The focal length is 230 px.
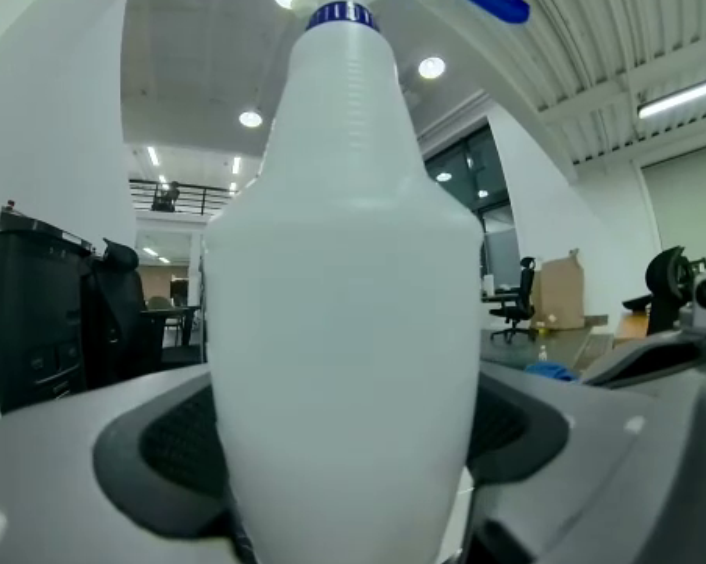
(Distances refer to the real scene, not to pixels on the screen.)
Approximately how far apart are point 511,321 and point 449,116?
4.35 metres

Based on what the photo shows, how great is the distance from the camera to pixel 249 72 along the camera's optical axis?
343.2cm

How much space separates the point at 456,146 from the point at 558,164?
315.4 cm

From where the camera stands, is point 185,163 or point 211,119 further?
point 185,163

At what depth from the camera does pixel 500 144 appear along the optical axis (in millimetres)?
3668

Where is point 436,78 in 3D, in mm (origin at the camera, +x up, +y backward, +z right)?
(4229, -3758, 1820)

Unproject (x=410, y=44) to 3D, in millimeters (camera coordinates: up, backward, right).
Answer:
(4251, -2963, 1084)

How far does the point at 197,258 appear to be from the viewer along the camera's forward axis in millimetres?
4644

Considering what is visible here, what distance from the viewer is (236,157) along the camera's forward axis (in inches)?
231.47

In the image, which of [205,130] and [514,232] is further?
[205,130]

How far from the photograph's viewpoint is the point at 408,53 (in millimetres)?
3178

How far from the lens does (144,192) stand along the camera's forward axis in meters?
4.30

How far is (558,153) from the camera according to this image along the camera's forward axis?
6.773 ft

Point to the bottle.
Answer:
[345, 324]

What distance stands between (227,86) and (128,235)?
3.77 meters

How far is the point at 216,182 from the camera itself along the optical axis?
22.438 ft

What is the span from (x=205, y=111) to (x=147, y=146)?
228.6 cm

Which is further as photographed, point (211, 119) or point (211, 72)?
point (211, 119)
